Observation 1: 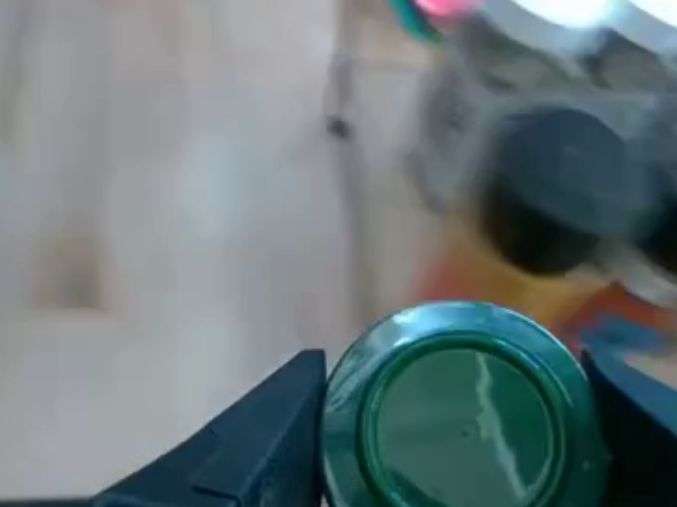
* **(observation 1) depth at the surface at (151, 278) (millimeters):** 287
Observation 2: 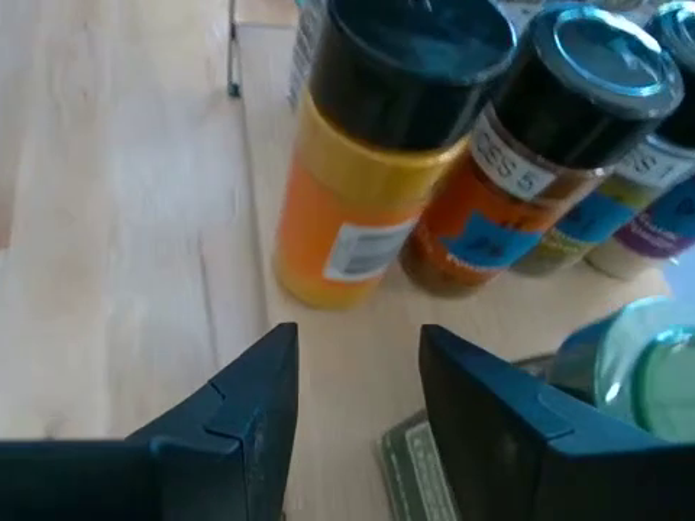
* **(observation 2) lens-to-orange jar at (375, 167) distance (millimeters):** 117
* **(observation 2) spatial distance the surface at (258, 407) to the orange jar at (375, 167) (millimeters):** 70
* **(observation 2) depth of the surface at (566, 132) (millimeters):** 125
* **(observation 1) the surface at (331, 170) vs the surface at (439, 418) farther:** surface at (331, 170)
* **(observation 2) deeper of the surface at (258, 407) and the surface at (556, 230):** surface at (556, 230)
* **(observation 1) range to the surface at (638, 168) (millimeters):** 152
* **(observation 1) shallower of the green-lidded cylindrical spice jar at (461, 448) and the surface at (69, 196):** green-lidded cylindrical spice jar at (461, 448)
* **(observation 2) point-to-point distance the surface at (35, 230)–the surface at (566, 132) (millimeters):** 230
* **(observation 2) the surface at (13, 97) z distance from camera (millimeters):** 254
